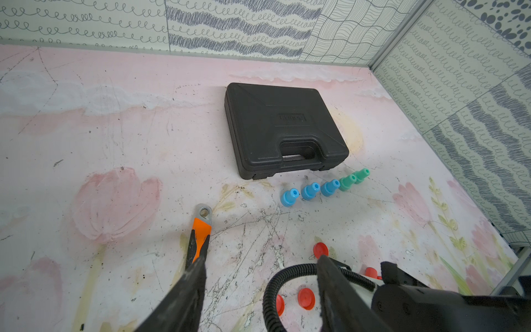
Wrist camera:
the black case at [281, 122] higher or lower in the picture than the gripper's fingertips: Higher.
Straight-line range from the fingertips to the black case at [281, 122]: 29.9 cm.
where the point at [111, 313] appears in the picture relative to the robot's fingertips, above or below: Below.
